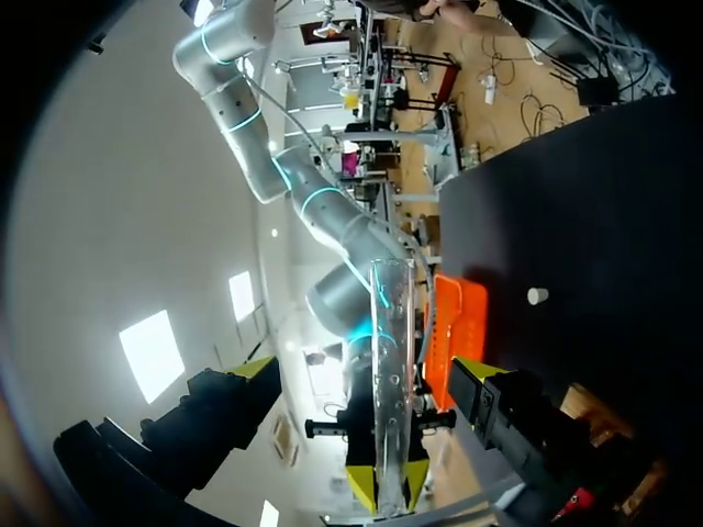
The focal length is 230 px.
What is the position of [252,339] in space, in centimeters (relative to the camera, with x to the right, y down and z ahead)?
(-166.6, 97.1, 312.7)

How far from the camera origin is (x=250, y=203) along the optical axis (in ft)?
11.251

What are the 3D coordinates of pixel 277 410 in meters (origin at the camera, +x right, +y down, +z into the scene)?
(-1.530, 2.405, 3.454)

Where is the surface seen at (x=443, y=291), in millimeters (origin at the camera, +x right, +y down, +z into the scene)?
(187, 38, 524)

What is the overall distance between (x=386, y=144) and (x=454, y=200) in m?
4.374

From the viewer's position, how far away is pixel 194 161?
181.0cm

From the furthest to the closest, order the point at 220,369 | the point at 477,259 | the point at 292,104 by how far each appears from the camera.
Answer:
1. the point at 292,104
2. the point at 220,369
3. the point at 477,259

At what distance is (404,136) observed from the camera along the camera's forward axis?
2.051 metres

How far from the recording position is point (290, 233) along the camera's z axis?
200.84 inches

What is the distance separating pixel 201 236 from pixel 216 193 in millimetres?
650

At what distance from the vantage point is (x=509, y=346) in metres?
0.334

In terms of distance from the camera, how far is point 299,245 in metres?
5.142

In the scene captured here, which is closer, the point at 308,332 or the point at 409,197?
the point at 409,197

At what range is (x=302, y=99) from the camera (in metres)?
4.598

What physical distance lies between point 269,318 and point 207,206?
7.348 ft

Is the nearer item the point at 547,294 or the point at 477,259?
the point at 547,294

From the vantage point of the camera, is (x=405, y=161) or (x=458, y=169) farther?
(x=405, y=161)

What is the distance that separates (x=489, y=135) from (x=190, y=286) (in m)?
2.907

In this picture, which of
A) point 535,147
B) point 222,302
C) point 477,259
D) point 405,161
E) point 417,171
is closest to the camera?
point 535,147

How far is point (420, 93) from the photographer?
2.391 meters

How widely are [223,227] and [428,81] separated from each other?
315.7 centimetres

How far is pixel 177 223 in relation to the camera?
1659mm

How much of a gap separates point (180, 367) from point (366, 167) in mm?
4570
